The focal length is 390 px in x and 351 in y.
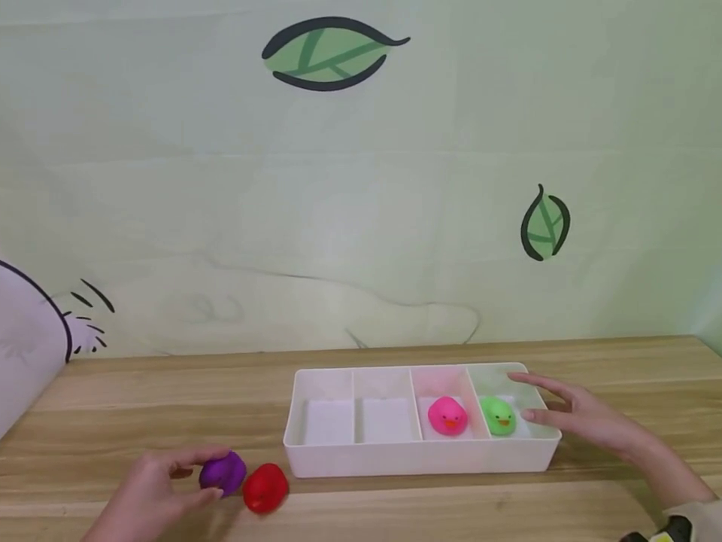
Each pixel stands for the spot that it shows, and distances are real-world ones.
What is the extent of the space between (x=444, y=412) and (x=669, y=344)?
396 millimetres

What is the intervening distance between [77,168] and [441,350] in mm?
551

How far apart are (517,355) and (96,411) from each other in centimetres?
60.7

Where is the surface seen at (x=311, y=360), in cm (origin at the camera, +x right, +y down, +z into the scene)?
(-7.9, 15.8, 62.1)

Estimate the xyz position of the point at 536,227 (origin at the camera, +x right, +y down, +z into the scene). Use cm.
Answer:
(22.3, -6.1, 49.7)

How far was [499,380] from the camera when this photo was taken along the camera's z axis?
0.507m

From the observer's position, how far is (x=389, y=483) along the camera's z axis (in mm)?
432

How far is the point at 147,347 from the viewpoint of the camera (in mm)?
618

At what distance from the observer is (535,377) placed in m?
0.459

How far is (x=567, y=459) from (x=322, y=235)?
40.8cm

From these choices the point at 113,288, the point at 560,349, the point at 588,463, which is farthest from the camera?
the point at 560,349

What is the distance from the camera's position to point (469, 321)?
1.960 feet

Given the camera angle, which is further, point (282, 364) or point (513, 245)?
point (282, 364)

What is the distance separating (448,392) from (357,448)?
148 millimetres

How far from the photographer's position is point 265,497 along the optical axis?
393 mm

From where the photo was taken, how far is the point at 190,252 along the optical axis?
19.81 inches

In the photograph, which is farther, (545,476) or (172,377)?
(172,377)

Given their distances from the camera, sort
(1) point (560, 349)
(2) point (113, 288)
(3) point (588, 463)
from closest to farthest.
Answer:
(3) point (588, 463)
(2) point (113, 288)
(1) point (560, 349)

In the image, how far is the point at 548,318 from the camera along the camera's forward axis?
0.594 meters

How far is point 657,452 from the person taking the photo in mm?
358

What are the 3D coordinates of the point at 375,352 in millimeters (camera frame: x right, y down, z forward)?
(23, 146, 626)

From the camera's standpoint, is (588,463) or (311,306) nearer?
(588,463)

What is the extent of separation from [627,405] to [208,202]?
0.602 m
